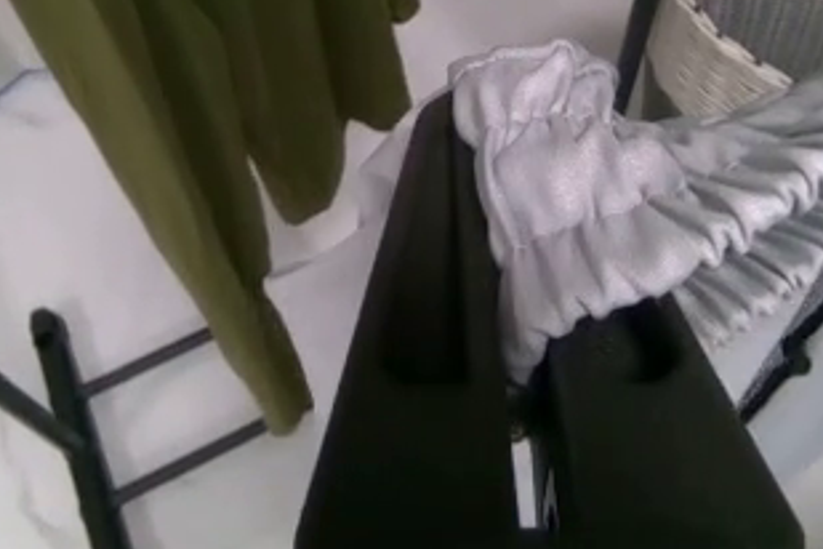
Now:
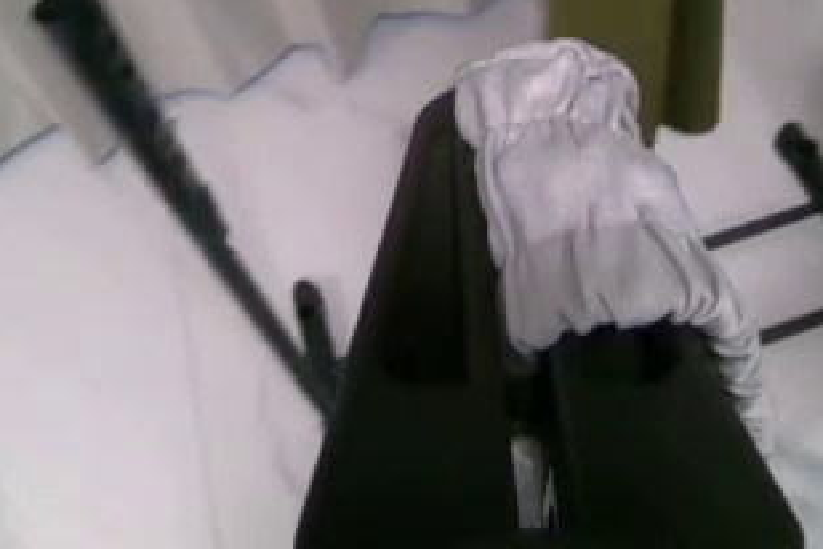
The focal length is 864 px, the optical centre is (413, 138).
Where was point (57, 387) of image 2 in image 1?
out of view
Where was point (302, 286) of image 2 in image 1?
[40, 314]
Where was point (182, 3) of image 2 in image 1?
out of view
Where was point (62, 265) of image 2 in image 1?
out of view
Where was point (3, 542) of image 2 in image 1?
out of view
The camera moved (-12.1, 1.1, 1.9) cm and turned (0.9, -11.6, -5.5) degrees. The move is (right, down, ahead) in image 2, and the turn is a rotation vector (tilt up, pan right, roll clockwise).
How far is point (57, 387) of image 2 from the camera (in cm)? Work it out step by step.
Match in image 1: out of view, so can't triangulate
Depth by eye ≈ 115.2 cm
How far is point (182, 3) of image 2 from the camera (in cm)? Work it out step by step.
Match in image 1: out of view, so can't triangulate
Depth by eye ≈ 124.9 cm
